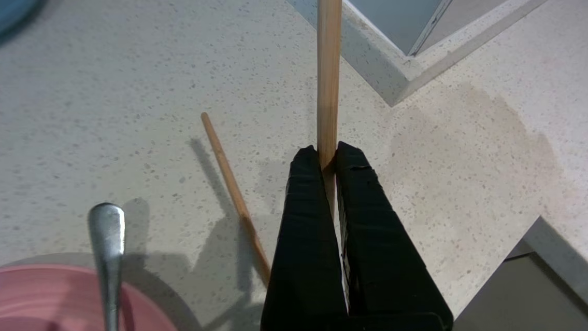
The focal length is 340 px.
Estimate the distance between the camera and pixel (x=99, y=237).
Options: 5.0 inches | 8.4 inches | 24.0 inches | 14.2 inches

8.4 inches

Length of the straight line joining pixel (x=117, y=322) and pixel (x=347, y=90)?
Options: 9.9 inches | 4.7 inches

9.9 inches

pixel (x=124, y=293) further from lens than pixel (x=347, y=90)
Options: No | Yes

No

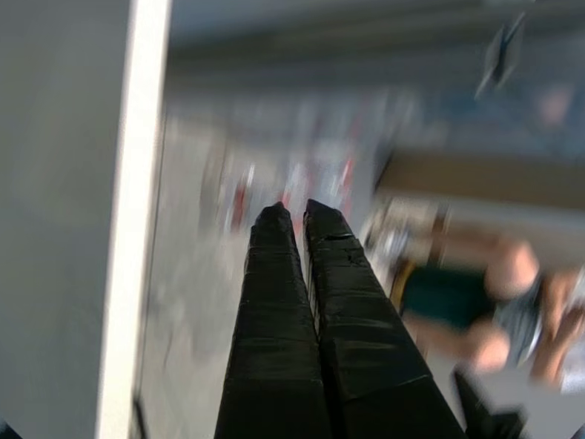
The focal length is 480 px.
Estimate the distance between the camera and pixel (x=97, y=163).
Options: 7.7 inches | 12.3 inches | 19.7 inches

7.7 inches

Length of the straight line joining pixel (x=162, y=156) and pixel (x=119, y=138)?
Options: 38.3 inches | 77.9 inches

38.3 inches

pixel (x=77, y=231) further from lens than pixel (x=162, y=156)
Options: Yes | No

No

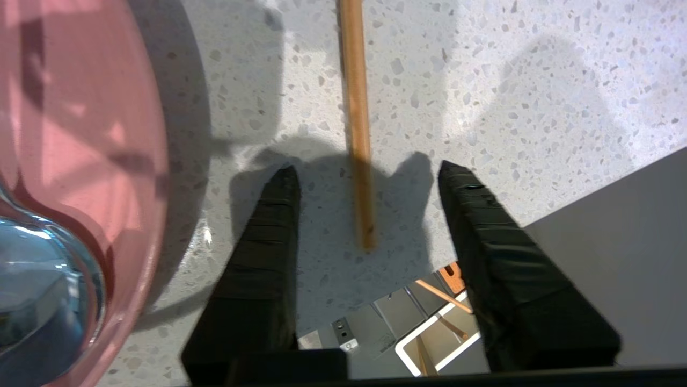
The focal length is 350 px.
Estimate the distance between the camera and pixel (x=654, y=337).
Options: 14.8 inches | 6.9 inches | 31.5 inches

14.8 inches

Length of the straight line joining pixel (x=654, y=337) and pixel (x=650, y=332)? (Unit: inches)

0.2 inches

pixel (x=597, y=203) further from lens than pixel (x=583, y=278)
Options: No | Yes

No

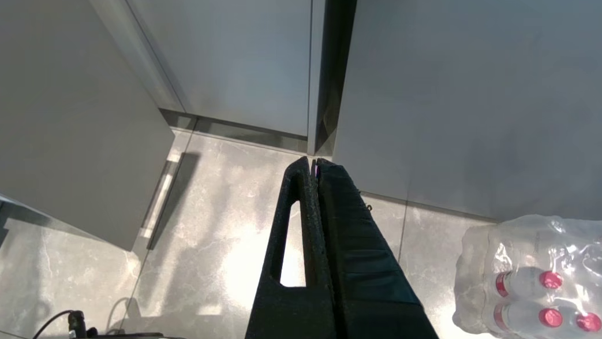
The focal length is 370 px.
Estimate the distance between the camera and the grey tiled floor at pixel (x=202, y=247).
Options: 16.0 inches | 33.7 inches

33.7 inches

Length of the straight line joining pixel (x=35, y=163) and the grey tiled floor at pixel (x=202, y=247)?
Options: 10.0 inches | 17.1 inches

17.1 inches

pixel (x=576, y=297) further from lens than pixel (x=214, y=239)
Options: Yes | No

No

